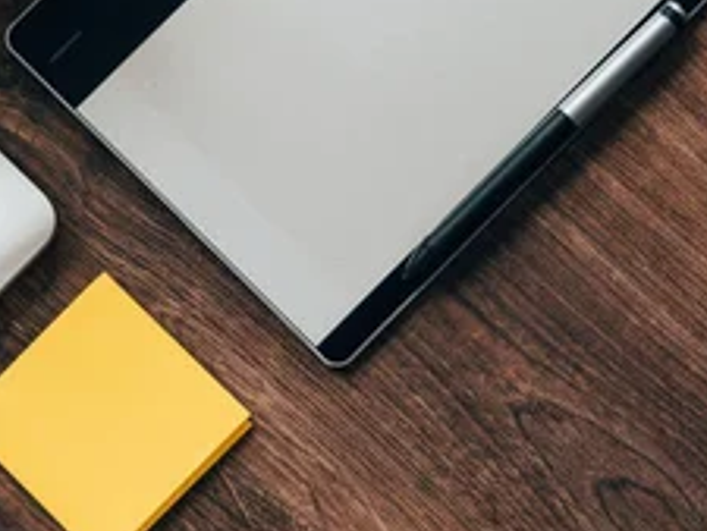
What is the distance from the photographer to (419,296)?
29.0 inches

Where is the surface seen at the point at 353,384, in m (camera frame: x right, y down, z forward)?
(0.00, 0.06, 0.74)

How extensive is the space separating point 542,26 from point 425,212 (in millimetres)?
105

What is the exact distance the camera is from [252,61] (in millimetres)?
712

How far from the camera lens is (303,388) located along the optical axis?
0.74 metres

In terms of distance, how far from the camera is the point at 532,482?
75cm

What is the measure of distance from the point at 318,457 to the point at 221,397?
0.19 ft

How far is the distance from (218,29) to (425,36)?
99mm

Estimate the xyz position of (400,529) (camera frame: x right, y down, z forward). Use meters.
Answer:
(0.02, 0.13, 0.74)

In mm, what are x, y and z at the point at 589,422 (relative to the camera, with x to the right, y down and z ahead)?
(113, 76, 751)

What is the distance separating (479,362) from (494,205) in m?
0.08

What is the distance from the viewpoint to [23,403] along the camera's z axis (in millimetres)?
718

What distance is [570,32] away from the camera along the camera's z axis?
2.39 ft

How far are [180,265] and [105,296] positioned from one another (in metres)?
0.04

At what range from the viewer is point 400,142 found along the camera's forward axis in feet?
2.36

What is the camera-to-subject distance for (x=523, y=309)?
748 millimetres

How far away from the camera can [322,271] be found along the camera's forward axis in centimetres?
72

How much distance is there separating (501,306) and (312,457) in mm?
118
